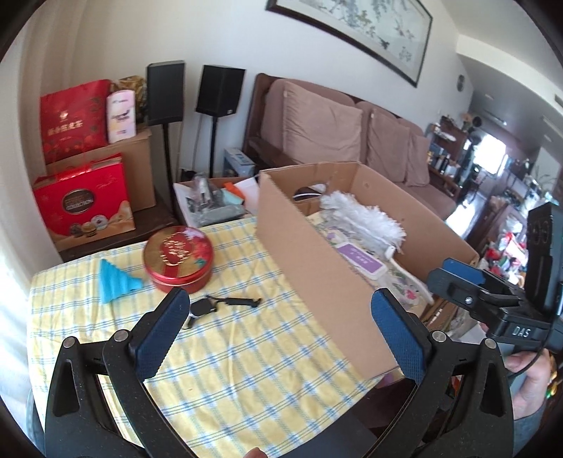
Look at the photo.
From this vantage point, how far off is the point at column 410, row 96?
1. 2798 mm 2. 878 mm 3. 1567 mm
3

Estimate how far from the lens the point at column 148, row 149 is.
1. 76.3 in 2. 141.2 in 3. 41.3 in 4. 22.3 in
4

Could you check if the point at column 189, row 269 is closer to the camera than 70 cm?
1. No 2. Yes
2

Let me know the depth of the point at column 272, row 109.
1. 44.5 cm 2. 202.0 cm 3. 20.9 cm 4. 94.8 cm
4

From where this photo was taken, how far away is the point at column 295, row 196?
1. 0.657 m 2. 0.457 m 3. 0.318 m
2

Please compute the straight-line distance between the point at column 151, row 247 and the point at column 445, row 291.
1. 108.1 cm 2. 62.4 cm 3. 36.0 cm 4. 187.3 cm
3

